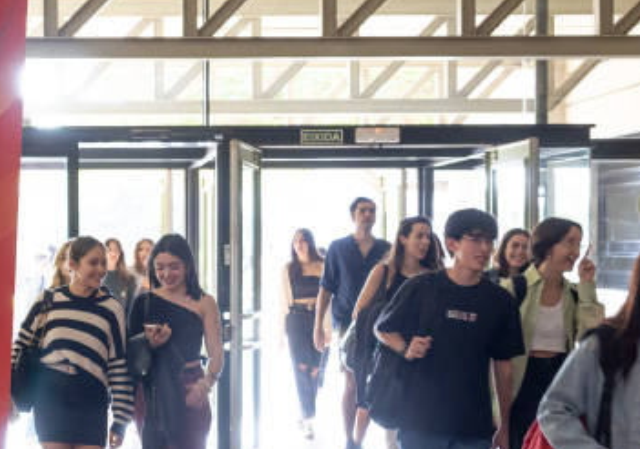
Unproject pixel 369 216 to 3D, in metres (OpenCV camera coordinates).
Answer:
(0.34, -0.06, 9.48)

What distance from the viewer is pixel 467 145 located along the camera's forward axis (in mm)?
10114

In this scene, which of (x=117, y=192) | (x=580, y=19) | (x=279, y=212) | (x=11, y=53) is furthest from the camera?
(x=279, y=212)

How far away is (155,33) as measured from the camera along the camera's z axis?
47.3 ft

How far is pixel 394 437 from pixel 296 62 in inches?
185

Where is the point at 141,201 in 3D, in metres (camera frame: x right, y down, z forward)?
(-1.54, -0.20, 11.93)

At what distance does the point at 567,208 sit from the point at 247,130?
2.35 m

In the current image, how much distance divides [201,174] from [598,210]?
11.6ft

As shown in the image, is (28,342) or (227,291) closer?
(28,342)

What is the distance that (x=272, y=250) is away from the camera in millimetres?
20633

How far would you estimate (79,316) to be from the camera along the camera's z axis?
6076 millimetres

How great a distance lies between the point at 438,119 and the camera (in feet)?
47.4

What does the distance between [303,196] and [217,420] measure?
6719 mm

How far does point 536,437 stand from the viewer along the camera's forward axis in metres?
4.28

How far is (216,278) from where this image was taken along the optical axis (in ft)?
30.0

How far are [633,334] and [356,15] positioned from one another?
5.41 meters

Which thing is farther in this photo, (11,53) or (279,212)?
(279,212)

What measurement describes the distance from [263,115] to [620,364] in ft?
30.8

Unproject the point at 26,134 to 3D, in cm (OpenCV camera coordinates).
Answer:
(-197, -61, 924)

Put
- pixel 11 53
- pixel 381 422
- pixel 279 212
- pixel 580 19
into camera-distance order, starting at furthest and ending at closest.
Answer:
pixel 279 212 → pixel 580 19 → pixel 381 422 → pixel 11 53

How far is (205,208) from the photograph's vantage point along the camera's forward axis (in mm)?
11174

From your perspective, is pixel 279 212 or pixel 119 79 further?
pixel 279 212

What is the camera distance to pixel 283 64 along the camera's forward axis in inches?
563
